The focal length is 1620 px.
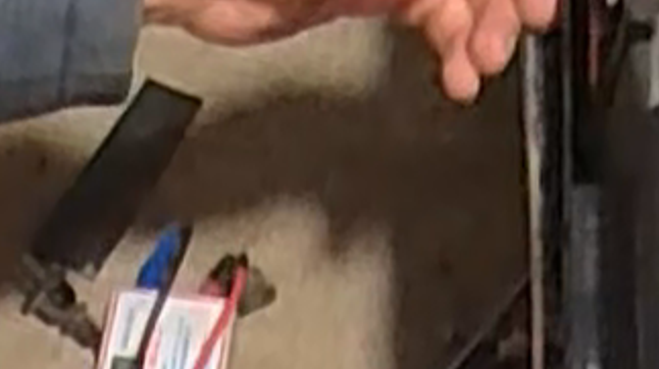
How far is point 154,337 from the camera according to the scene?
71.9 cm

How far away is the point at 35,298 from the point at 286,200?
133mm

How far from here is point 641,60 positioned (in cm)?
40.9

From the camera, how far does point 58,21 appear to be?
0.439m

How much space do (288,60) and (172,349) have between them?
0.187m

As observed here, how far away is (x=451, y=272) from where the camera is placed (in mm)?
769

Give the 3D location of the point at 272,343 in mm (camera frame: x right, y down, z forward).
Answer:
(-27, 75, 766)

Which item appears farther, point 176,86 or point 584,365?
point 176,86

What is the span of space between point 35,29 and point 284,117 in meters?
0.386

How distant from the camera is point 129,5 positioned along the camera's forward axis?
1.465ft

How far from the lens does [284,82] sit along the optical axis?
2.760ft

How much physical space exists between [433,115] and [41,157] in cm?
19.5

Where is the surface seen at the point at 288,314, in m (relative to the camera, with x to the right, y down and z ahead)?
(-0.019, 0.062, 0.774)

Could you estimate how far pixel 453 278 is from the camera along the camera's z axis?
768mm

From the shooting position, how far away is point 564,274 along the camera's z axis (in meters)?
0.425

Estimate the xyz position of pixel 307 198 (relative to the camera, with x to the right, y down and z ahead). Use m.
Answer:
(-0.011, 0.007, 0.801)

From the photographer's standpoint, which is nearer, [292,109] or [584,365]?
[584,365]

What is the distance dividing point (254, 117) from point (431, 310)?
0.454 ft

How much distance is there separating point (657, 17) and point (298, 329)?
0.382 meters

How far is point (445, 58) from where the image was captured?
516 millimetres
